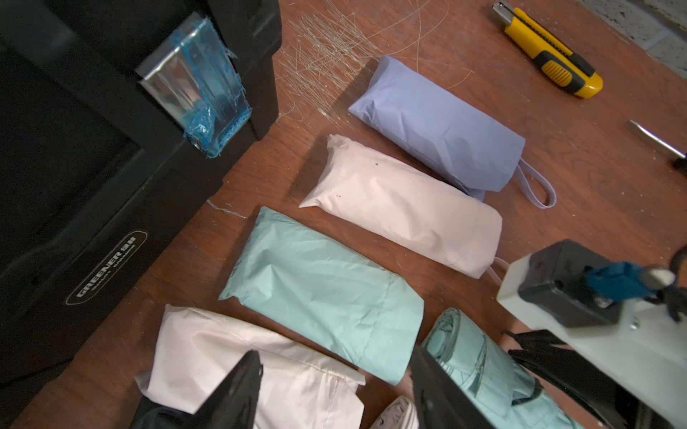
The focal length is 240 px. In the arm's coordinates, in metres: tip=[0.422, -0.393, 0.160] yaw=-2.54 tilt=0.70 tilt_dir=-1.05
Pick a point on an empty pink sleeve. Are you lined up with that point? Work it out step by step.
Empty pink sleeve: pixel (293, 386)
Spot straight below the gripper: (329, 315)
Gap right in the image ≈ -0.028 m
Gap up in the image ≈ -0.048 m
Image right, in the arm's axes = (cos(yaw), sin(yaw)) = (cos(-2.54), sin(-2.54)) = (-0.824, -0.566)
Image up, in the arm's axes = (-sin(yaw), cos(yaw)) = (0.566, -0.824)
Move = gap right * image right + gap up * image up = -0.028 * (-0.824, -0.566) + (-0.048) * (0.566, -0.824) = (-0.004, 0.055) m
Goal = tip + move = (0.422, -0.393) + (-0.004, 0.055) = (0.418, -0.338) m
Length of the move = sqrt((-0.004)^2 + 0.055^2) = 0.055 m
Lined up (within 0.02 m)? 0.055 >= 0.02, so no
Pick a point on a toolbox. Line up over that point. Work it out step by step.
Toolbox: pixel (92, 185)
Spot straight below the gripper: (329, 315)
Gap right in the image ≈ -0.127 m
Gap up in the image ≈ 0.074 m
Image right, in the arm's axes = (cos(yaw), sin(yaw)) = (cos(-2.54), sin(-2.54)) = (-0.824, -0.566)
Image up, in the arm's axes = (-sin(yaw), cos(yaw)) = (0.566, -0.824)
Move = gap right * image right + gap up * image up = -0.127 * (-0.824, -0.566) + 0.074 * (0.566, -0.824) = (0.147, 0.011) m
Goal = tip + move = (0.422, -0.393) + (0.147, 0.011) = (0.569, -0.382) m
Length of the move = sqrt(0.147^2 + 0.011^2) = 0.147 m
Lined up to begin with (within 0.02 m)? 0.147 >= 0.02, so no
